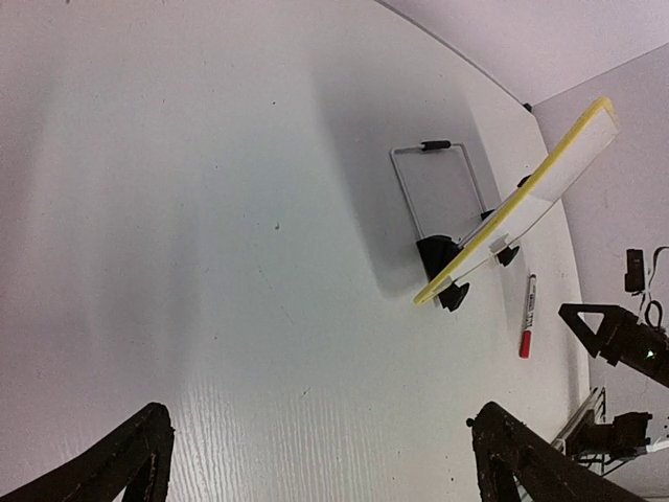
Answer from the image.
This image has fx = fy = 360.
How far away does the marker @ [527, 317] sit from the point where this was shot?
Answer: Roughly 456 millimeters from the viewpoint.
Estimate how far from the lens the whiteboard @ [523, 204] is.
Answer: Roughly 216 millimeters from the viewpoint.
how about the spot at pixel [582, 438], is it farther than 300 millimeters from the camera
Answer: yep
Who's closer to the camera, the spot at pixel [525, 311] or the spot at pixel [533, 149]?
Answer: The spot at pixel [525, 311], by the look of it.
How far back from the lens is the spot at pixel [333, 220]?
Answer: The camera is 285 millimeters from the spot at pixel [333, 220].
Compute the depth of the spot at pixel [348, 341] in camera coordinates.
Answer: The camera is 264 millimeters from the spot at pixel [348, 341].
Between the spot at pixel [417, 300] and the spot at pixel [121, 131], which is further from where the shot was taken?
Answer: The spot at pixel [417, 300] is the more distant one.
